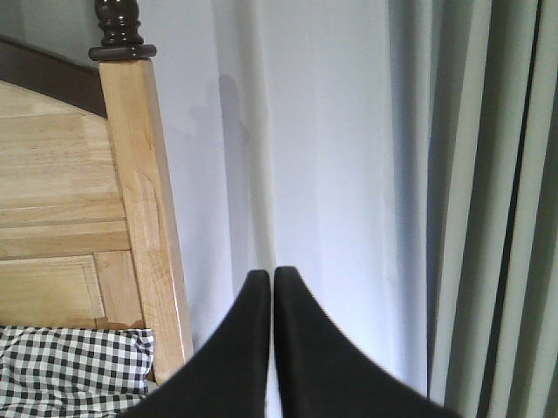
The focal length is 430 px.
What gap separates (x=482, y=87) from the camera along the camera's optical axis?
81.7 centimetres

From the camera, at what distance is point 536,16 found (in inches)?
30.83

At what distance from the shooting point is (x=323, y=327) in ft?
0.286

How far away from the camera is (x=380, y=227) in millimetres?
806

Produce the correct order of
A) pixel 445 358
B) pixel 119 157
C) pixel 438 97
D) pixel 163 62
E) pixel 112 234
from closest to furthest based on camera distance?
pixel 119 157, pixel 112 234, pixel 163 62, pixel 438 97, pixel 445 358

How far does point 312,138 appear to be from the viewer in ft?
2.582

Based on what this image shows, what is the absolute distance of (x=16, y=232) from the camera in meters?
0.708

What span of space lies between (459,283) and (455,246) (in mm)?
137

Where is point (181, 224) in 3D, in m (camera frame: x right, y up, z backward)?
(-0.172, -0.067, -0.837)

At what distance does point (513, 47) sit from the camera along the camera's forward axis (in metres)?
0.800

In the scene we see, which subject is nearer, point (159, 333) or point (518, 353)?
point (159, 333)

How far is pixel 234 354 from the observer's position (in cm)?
7.7

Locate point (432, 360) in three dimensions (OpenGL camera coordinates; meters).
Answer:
(0.370, -0.392, -0.998)

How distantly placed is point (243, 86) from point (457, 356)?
32.13 inches

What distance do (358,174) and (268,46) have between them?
0.907 feet

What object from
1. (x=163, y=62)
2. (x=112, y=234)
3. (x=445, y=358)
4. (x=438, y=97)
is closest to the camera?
(x=112, y=234)

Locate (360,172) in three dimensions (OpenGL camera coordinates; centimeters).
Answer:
(16.4, 3.1, -78.9)

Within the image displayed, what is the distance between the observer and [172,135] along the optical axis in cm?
80.3

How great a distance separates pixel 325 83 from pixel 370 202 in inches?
9.13

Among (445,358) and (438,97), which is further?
(445,358)

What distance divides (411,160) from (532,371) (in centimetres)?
61.5

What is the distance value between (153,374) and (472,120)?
0.756 metres

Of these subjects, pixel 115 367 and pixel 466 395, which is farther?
pixel 466 395
